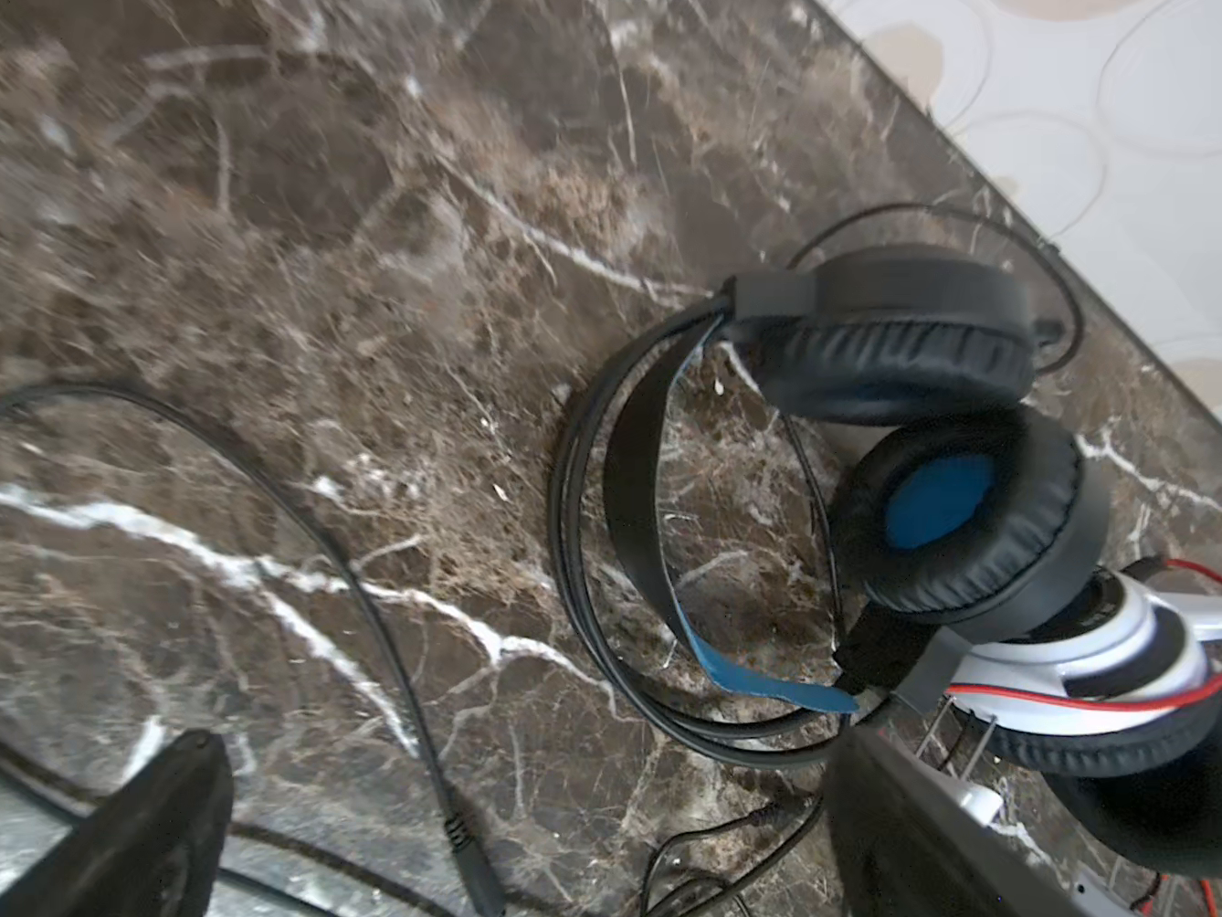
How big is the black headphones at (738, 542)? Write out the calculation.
True size ≈ 19.8 cm
Opposite edges: (576, 629), (1030, 387)
Size in the image = sqrt((1030 - 576)^2 + (629 - 387)^2) = 514 px
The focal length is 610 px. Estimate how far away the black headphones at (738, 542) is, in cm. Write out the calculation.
Distance from the camera = focal length * true size / size in the image = 610 * 19.8 / 514 = 23.5 cm
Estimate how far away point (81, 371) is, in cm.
21.1
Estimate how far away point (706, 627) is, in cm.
28.1
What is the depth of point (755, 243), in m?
0.317
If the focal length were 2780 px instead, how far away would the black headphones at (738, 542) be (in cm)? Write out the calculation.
Distance from the camera = focal length * true size / size in the image = 2780 * 19.8 / 514 = 107.1 cm
